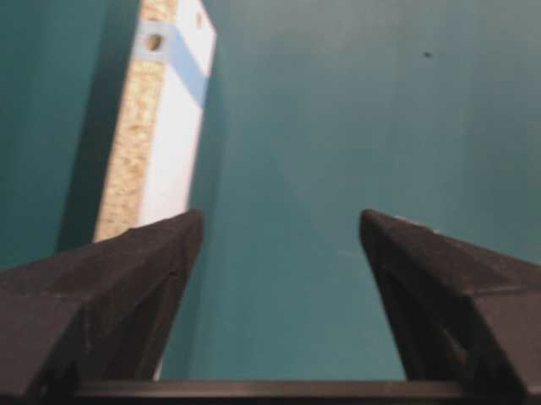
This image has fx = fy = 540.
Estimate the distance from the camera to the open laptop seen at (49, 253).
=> I can't spot any open laptop.
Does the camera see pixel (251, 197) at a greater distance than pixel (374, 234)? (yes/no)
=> Yes
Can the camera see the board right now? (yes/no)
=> Yes
